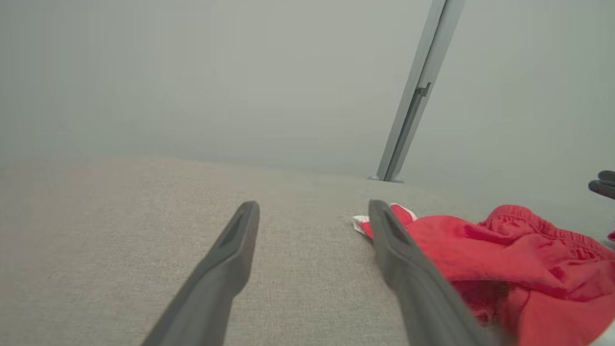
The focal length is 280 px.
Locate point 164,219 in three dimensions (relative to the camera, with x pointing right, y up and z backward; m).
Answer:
(-0.138, -0.046, -0.274)

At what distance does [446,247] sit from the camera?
0.218m

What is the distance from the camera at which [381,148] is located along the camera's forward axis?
29.11 inches

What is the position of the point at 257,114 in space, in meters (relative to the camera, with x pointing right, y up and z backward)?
(-0.116, 0.135, -0.655)

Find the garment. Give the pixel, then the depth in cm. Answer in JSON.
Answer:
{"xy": [520, 255], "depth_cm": 21.5}

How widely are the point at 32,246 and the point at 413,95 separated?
714 millimetres

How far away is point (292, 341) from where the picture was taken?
0.612 ft

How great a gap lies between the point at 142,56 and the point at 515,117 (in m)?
0.922

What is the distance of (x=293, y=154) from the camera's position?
2.346ft

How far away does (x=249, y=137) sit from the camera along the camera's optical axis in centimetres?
67.9

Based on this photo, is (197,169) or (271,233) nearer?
(271,233)

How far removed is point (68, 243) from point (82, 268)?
37 millimetres

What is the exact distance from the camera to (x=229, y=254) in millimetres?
79

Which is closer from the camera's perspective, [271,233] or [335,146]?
[271,233]

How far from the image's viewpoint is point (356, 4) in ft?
1.865

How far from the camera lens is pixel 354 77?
64.0cm

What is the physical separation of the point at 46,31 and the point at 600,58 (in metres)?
1.270

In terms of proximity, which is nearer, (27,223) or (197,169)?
(27,223)
